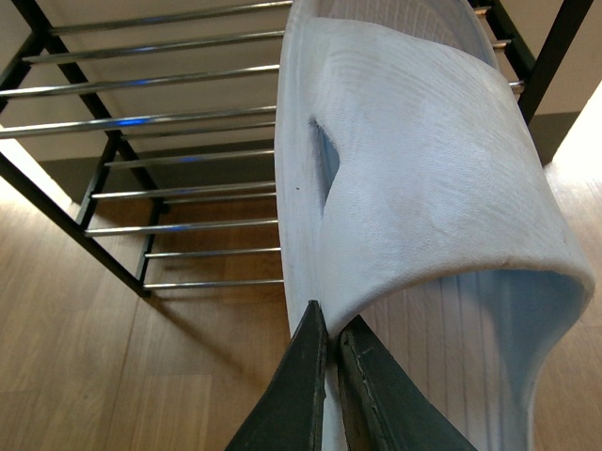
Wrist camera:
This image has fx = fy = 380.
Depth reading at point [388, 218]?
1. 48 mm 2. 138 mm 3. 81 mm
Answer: 3
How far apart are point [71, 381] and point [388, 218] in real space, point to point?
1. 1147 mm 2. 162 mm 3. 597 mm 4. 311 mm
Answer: 3
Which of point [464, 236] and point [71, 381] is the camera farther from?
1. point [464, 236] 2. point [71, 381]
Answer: 2
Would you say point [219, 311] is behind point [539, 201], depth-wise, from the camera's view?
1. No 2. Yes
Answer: 2
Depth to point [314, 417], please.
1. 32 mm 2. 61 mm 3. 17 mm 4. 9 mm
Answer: 2
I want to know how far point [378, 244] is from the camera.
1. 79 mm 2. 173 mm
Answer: 1
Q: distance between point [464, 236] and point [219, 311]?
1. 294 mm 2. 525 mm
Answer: 2
